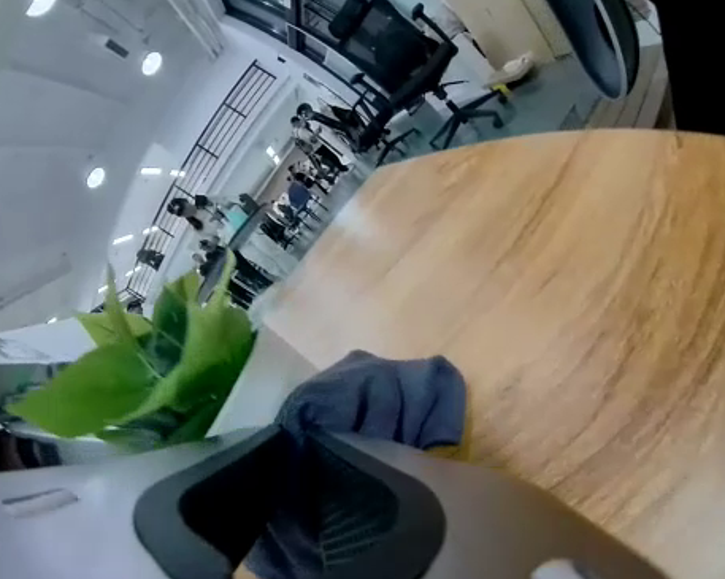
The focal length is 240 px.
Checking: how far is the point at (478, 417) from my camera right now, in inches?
about 4.3 in
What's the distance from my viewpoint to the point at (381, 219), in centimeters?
about 39.1 cm
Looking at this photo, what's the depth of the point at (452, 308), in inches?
about 6.7 in
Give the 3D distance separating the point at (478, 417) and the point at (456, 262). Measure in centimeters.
about 12.2 cm
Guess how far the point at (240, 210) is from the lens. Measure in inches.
about 50.6 in
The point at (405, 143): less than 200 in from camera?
yes
